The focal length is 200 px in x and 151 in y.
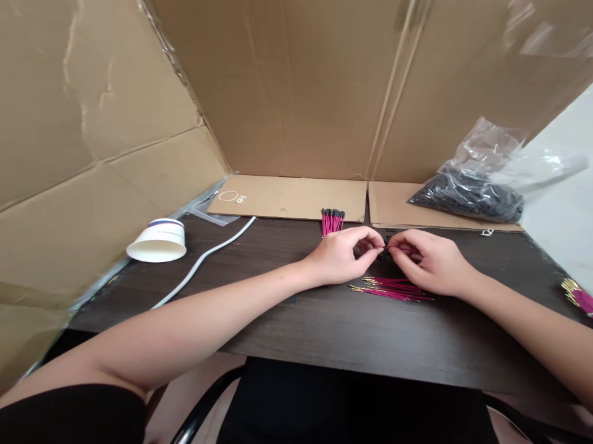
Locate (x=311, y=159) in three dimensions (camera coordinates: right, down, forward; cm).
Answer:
(4.0, -20.9, 49.6)

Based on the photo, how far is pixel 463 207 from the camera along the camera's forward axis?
1.196ft

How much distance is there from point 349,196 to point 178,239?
1.225 ft

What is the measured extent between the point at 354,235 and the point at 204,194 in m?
0.428

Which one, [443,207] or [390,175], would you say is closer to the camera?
[443,207]

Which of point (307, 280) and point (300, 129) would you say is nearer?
point (307, 280)

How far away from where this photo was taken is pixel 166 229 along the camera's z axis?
38.7 cm

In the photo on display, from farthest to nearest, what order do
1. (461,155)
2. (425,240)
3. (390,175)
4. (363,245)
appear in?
(390,175)
(461,155)
(363,245)
(425,240)

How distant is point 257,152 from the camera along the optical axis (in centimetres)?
51.8

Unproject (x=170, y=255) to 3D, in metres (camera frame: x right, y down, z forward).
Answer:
(-0.214, 0.078, 0.379)

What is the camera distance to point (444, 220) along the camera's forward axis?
15.57 inches

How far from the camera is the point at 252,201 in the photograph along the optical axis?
489 millimetres

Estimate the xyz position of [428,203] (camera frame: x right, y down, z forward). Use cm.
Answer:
(30.2, -5.7, 40.9)

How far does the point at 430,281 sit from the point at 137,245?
449mm

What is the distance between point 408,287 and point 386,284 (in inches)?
1.39

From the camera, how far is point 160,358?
8.65 inches

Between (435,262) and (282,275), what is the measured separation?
205 millimetres

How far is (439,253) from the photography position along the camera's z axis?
9.16 inches

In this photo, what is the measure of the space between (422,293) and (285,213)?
0.333 meters

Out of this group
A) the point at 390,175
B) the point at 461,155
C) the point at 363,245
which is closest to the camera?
the point at 363,245

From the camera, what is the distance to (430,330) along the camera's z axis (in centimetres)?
24.4

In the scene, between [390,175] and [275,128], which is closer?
[275,128]

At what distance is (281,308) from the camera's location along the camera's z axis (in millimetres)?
297
